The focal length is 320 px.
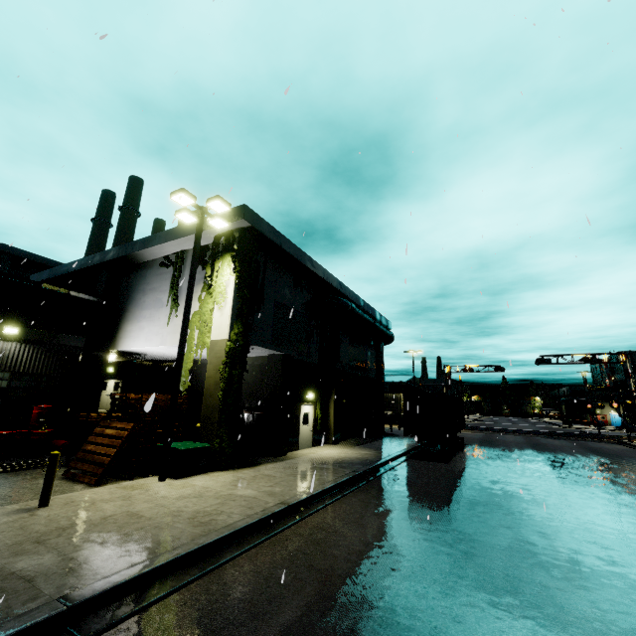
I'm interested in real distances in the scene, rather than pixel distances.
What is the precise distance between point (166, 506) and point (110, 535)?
5.88ft

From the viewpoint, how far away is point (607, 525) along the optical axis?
28.0 ft

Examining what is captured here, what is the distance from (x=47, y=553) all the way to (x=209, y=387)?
7.39 metres

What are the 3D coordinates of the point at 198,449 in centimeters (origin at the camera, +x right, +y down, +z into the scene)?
(-421, 463, 1119)

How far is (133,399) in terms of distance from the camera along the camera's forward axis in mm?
11383

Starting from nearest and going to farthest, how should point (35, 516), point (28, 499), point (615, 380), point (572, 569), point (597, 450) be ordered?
point (572, 569) < point (35, 516) < point (28, 499) < point (597, 450) < point (615, 380)

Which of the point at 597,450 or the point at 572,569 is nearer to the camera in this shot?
the point at 572,569

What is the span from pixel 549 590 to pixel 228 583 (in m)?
5.32

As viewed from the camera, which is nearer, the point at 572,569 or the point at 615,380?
the point at 572,569

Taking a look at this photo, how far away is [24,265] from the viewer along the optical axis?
31.4m

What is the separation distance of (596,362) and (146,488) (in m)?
41.9

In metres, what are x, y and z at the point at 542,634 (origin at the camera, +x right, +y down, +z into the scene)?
(3.01, 4.25, 4.27)

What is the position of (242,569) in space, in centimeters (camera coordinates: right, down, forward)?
(-132, 442, 558)

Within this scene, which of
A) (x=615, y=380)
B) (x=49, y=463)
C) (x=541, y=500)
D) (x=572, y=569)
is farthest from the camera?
(x=615, y=380)

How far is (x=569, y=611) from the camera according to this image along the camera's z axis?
15.7ft

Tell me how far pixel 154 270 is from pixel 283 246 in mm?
7406

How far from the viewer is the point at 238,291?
13609mm

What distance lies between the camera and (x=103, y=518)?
694cm

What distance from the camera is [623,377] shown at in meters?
64.0

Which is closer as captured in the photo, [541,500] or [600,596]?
[600,596]

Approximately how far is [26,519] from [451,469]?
15.5 m

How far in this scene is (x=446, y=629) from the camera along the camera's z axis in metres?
4.29

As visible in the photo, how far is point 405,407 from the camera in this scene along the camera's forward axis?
18516mm
